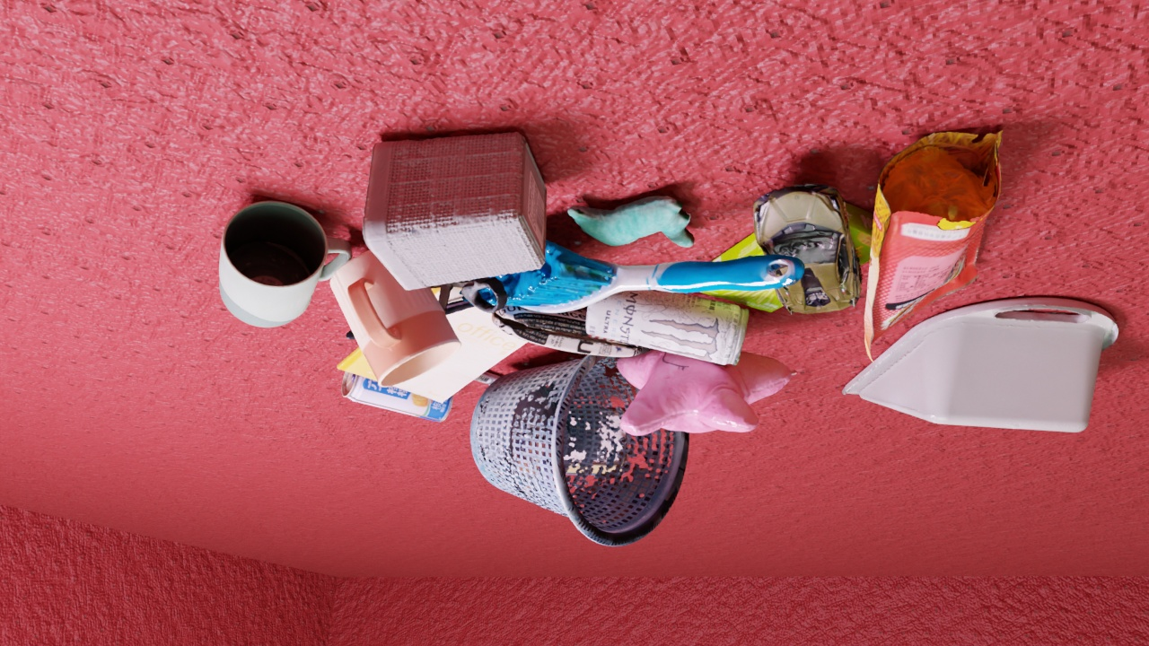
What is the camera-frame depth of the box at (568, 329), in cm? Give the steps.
Opposite edges: (493, 322), (644, 350)
Physical size across the view ≈ 15.6 cm
Apparent size = √((644 - 493)² + (350 - 322)²) = 154 px
Focal length ≈ 820 px
Depth = focal length × physical size / apparent size = 820 × 15.6 / 154 = 83.1 cm
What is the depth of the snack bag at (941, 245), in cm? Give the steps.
Opposite edges: (999, 131), (869, 358)
Physical size across the view ≈ 20.2 cm
Apparent size = √((999 - 869)² + (358 - 131)²) = 262 px
Depth = focal length × physical size / apparent size = 820 × 20.2 / 262 = 63.2 cm
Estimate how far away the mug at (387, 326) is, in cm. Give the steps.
Opposite edges: (362, 253), (426, 371)
Physical size across the view ≈ 12.0 cm
Apparent size = √((426 - 362)² + (371 - 253)²) = 134 px
Depth = focal length × physical size / apparent size = 820 × 12.0 / 134 = 73.4 cm
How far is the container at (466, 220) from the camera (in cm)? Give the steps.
Opposite edges: (364, 211), (546, 211)
Physical size across the view ≈ 13.6 cm
Apparent size = 546 - 364 = 182 px
Depth = focal length × physical size / apparent size = 820 × 13.6 / 182 = 61.3 cm
